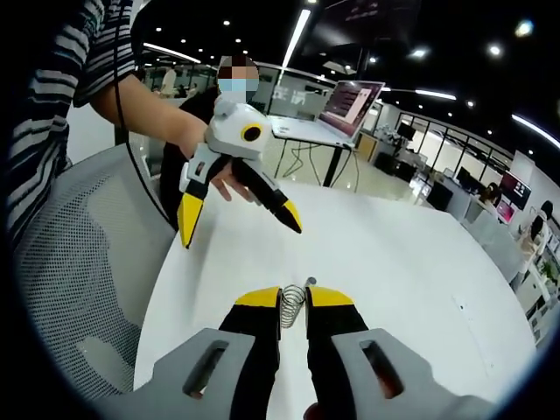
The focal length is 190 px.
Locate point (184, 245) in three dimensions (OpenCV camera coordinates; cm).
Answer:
(-8.7, 3.2, 13.7)

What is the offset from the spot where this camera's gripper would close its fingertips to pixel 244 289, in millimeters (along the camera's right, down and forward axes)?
(-62, 51, 107)

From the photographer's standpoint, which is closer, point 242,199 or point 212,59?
point 242,199

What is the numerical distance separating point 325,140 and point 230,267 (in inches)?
17.70

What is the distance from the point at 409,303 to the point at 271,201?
307 mm

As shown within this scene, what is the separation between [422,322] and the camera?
21.3 centimetres

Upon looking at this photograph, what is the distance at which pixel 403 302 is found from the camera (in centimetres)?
25.3

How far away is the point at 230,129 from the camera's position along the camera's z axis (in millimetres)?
196

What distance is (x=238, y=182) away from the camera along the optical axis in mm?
278

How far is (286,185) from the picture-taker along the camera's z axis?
1.791 feet

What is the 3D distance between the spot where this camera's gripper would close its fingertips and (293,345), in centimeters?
11.5

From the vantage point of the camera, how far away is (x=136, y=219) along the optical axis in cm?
20.2

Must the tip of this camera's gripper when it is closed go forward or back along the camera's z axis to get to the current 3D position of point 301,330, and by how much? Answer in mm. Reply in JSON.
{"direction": "forward", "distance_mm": 71}

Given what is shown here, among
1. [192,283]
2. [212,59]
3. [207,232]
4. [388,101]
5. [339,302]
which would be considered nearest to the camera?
[339,302]

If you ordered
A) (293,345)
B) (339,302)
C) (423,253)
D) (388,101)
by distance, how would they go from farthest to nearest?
(388,101) → (423,253) → (293,345) → (339,302)

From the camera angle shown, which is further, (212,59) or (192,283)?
(212,59)

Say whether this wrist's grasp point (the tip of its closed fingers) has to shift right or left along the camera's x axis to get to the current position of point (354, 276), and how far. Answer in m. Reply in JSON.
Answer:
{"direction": "right", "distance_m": 0.114}

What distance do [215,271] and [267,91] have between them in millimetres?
5548

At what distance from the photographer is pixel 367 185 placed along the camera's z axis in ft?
10.38

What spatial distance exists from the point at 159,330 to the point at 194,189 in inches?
6.86

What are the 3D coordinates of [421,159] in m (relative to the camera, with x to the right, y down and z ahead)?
(3.750, -1.331, 4.081)

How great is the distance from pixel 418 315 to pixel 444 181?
15.863 feet

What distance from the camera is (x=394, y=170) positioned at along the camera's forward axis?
13.925 ft

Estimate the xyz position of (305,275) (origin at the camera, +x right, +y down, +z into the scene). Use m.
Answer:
(0.029, 0.107, 0.279)

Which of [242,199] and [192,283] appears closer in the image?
[192,283]

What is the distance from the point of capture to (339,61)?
3.80m
